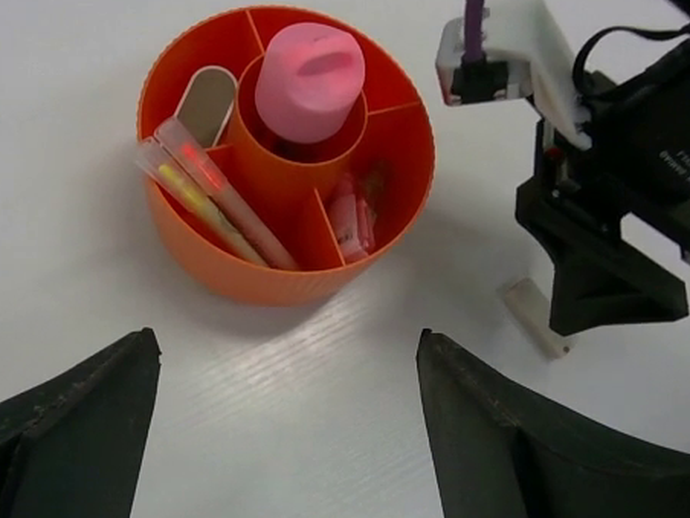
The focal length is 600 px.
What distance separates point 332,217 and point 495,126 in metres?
0.187

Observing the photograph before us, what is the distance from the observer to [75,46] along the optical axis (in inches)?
15.00

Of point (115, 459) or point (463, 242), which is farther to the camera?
point (463, 242)

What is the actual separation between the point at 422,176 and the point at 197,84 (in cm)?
13.1

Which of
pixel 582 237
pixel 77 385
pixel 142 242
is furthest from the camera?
pixel 142 242

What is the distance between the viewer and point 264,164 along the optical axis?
0.891 feet

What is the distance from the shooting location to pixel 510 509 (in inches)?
3.33

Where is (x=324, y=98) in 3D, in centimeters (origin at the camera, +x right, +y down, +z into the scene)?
(-0.9, -6.5, 24.5)

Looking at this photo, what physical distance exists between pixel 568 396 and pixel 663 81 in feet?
0.701

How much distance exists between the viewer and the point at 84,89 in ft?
1.225

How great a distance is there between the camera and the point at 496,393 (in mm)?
102

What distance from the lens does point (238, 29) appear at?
31.6cm

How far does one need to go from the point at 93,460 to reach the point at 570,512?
0.263 ft

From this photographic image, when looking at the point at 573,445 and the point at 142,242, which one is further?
the point at 142,242

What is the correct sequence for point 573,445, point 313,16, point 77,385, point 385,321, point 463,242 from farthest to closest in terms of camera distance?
1. point 463,242
2. point 385,321
3. point 313,16
4. point 77,385
5. point 573,445

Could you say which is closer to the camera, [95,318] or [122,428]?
[122,428]

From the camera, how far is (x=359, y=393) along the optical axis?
357 millimetres

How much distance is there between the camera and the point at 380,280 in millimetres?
385

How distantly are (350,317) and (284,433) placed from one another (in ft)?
0.265

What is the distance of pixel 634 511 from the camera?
53 millimetres

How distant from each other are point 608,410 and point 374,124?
9.59 inches

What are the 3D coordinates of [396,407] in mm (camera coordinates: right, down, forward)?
(30, 89, 360)

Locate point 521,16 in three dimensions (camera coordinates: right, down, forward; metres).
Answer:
(0.076, -0.105, 0.264)
